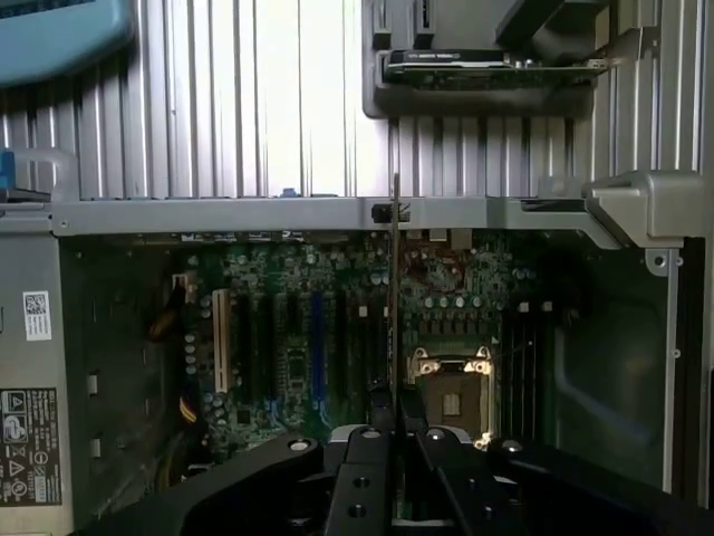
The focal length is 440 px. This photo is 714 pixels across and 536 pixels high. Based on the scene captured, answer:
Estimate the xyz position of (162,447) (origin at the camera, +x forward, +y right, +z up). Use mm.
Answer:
(350, -156, -140)

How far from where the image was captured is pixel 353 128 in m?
0.391

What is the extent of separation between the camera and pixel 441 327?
1.249 ft

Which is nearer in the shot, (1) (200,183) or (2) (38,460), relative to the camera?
(2) (38,460)

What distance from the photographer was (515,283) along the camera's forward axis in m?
0.383

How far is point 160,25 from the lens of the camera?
38.0cm

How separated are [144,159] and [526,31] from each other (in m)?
0.343

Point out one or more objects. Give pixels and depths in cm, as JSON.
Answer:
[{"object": "processor socket", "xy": [452, 391], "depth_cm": 38.4}]

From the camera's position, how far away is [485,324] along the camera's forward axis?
380 mm

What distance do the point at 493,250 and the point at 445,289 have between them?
5.4 cm

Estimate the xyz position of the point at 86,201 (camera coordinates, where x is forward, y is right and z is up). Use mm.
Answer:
(222, -138, 36)

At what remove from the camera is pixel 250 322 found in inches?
14.77

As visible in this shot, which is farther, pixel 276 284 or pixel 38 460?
pixel 276 284

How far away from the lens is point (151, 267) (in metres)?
0.335

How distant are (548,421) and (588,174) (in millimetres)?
226

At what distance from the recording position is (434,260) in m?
0.379

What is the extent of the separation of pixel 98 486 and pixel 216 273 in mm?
176

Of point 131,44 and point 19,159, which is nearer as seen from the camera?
point 19,159
